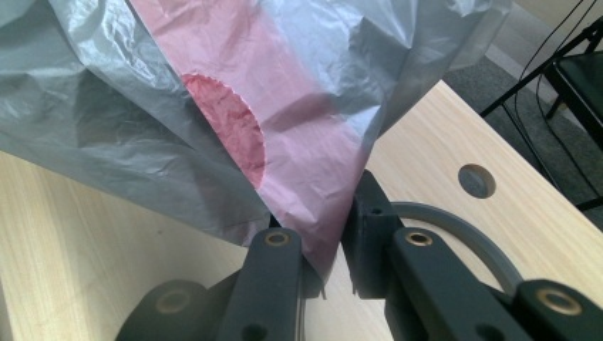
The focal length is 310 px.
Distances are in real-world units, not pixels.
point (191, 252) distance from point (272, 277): 30.1 cm
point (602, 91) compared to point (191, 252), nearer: point (191, 252)
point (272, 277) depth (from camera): 6.1 cm
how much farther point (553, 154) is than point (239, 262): 90.4 cm
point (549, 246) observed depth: 36.6 cm
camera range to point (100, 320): 29.4 cm
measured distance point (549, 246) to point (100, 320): 49.7 cm
